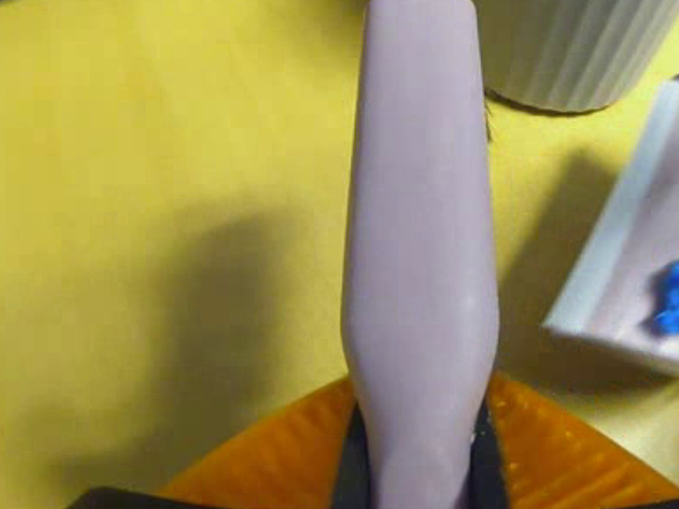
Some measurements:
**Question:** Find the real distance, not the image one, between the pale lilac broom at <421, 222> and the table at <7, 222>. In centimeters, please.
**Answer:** About 28.1 cm apart.

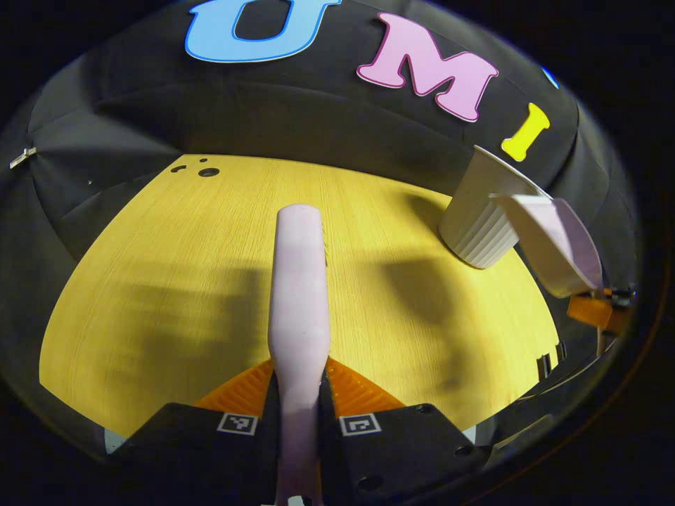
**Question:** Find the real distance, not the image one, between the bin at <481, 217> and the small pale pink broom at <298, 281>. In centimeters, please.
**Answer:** About 38.4 cm apart.

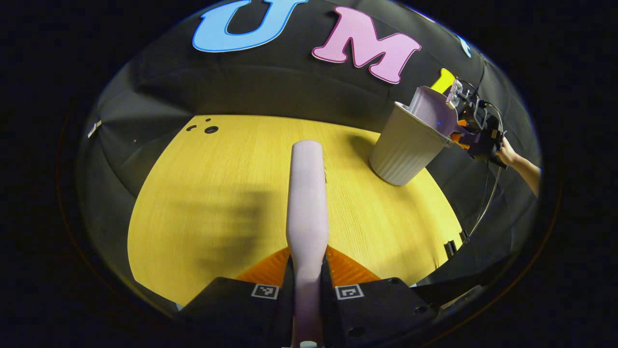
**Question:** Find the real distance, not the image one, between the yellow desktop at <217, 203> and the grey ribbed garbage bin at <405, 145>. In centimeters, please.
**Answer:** About 45.6 cm apart.

